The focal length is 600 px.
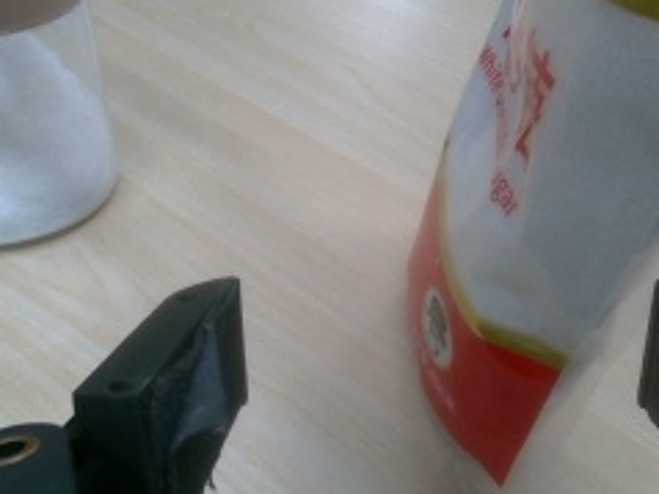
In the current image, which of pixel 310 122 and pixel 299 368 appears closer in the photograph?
pixel 299 368

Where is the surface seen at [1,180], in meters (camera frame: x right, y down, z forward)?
(-0.104, -0.021, 0.202)

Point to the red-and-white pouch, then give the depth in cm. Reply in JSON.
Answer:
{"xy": [616, 161], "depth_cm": 9.5}

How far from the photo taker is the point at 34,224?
0.709ft

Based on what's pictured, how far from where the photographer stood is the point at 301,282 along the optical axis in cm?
22.0

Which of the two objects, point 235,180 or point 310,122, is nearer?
point 235,180

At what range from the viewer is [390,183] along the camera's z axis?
270mm

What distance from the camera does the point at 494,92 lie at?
0.498 feet

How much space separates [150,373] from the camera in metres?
0.069

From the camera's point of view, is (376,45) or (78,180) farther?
(376,45)

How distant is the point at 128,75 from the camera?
0.311 m

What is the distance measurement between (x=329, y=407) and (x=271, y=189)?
0.350 feet

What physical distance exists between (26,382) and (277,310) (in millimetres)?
77

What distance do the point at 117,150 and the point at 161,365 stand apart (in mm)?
214

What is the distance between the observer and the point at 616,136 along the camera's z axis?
3.67 inches

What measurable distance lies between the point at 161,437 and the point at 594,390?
172mm

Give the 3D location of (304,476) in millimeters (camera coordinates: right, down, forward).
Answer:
(-7, 64, 166)

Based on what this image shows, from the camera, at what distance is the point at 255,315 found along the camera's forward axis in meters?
0.207
